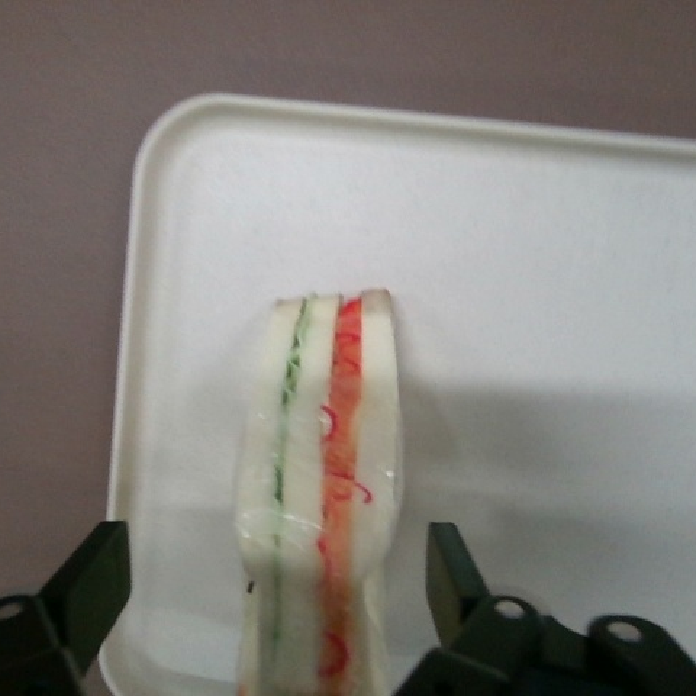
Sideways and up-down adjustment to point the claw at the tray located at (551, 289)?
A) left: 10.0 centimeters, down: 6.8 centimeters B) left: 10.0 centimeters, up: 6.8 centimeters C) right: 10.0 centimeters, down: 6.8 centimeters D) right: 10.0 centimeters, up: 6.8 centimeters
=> D
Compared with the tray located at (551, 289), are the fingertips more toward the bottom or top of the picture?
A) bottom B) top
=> A
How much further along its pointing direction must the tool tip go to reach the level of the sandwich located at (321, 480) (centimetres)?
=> 0.6 centimeters
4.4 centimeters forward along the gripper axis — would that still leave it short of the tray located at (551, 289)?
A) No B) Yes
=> B
